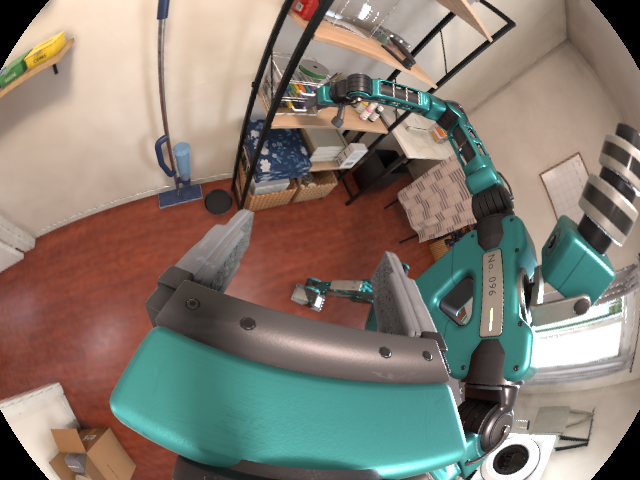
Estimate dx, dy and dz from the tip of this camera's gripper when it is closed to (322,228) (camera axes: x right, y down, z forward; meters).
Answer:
(0.021, -0.089, 1.425)

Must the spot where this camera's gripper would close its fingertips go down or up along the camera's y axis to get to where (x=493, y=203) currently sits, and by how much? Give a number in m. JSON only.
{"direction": "up", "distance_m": 0.084}

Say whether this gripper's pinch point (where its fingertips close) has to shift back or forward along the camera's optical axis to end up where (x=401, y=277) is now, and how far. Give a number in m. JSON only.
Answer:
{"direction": "back", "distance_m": 0.030}

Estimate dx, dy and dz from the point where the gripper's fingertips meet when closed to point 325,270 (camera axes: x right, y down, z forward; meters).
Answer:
(0.040, 0.203, 1.331)

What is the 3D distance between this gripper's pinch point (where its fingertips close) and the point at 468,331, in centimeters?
32.1

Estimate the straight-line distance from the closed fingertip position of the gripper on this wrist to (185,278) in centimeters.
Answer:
9.5

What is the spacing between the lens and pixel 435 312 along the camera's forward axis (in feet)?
1.236

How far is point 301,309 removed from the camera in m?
1.326

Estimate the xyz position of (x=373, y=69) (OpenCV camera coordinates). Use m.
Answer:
(0.277, -0.883, 0.865)

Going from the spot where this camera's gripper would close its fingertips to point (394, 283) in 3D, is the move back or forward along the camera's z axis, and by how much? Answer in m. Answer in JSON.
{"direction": "back", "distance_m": 0.034}

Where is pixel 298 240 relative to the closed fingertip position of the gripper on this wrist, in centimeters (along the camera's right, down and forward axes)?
(-14.2, -0.3, 131.3)

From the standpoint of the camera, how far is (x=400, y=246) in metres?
1.879

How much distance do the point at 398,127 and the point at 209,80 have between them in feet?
3.438

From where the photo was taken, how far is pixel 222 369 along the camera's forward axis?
41 millimetres

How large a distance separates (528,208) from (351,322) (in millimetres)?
1868

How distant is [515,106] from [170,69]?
2.417 meters

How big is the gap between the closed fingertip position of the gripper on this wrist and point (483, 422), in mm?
337

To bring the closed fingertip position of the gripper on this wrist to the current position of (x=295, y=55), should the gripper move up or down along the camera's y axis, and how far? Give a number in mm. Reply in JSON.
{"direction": "up", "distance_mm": 467}

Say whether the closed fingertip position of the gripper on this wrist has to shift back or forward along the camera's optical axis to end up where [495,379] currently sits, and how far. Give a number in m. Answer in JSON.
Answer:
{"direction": "forward", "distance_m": 0.038}

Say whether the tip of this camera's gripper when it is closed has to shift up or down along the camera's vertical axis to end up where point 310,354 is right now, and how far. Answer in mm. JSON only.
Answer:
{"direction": "down", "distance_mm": 25}
